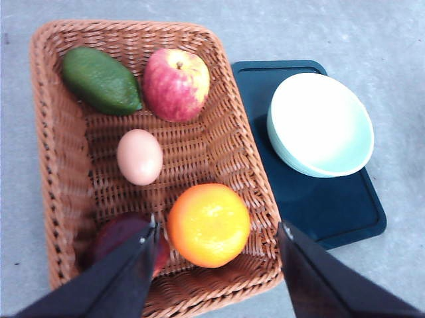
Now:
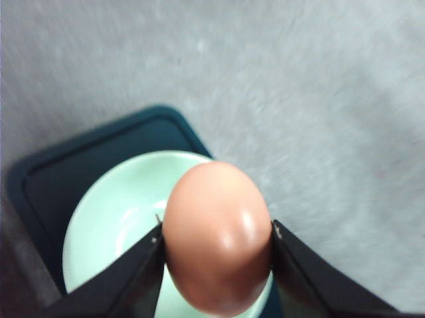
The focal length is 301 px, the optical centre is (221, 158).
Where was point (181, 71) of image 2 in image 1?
[329, 48]
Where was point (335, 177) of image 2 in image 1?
[415, 150]
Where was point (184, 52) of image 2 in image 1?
[333, 37]
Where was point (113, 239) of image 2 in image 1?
[279, 117]
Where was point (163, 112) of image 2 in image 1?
[315, 66]
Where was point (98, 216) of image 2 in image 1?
[282, 98]
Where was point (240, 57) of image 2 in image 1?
[369, 53]
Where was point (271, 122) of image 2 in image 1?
[380, 99]
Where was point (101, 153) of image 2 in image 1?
[275, 75]
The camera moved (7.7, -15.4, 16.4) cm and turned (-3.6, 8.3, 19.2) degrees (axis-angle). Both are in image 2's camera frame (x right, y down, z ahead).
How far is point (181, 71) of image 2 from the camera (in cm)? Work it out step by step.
Same point in image 1: (329, 48)
Lens distortion: small
Without the rotation = (329, 48) rotated by (3.6, -8.3, -19.2) degrees = (241, 8)
Shift in y = 8 - 71 = -63 px
Pixels from centre = 8 - 158 = -150 px
Depth = (focal length · move down - pixels from centre · move ahead) / shift = (301 · (-15.4) - (-150) · 16.4) / (-63) = (-4635.4 - (-2460)) / (-63) = -2175.4 / (-63) = 34.5 cm
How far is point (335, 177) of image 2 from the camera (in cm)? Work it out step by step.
Same point in image 1: (415, 150)
Lens distortion: small
Without the rotation = (415, 150) rotated by (3.6, -8.3, -19.2) degrees = (345, 80)
Shift in y = 80 - 177 = -97 px
Pixels from centre = 80 - 158 = -78 px
Depth = (focal length · move down - pixels from centre · move ahead) / shift = (301 · (-15.4) - (-78) · 16.4) / (-97) = (-4635.4 - (-1279.2)) / (-97) = -3356.2 / (-97) = 34.6 cm
